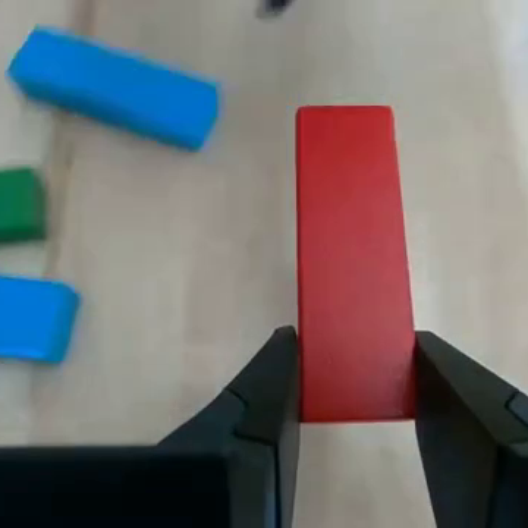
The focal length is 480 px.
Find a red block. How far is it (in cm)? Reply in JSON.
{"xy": [357, 316], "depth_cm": 9.9}
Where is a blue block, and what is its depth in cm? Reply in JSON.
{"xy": [77, 74], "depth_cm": 17.7}
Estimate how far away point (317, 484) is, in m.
0.155
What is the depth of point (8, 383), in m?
0.153
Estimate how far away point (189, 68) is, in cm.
20.1
